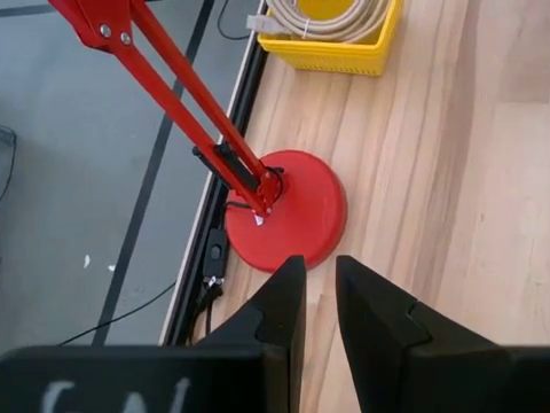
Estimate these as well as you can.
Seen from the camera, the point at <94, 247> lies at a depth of 179.9 centimeters.
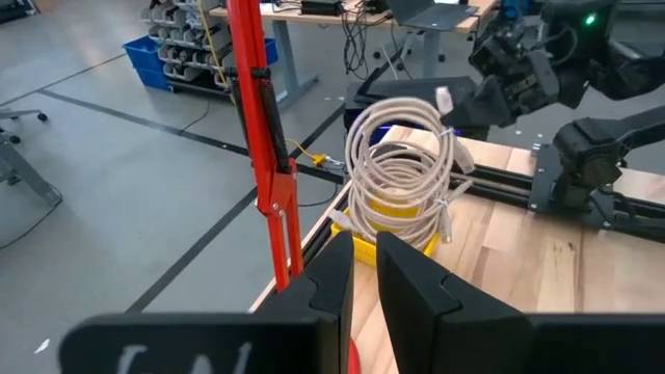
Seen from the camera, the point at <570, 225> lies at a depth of 57.3 centimeters.
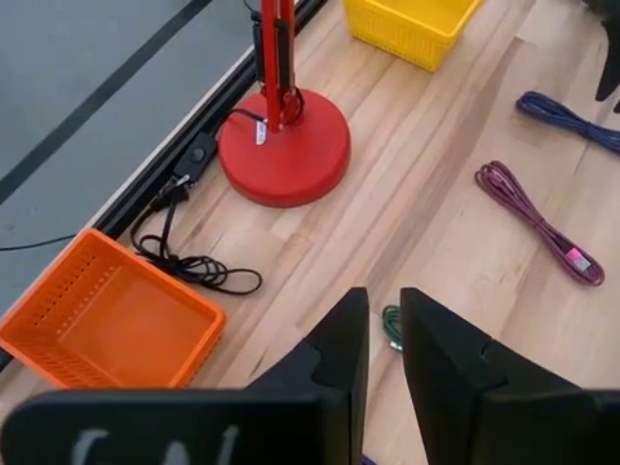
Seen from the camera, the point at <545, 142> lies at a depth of 46.7 centimeters.
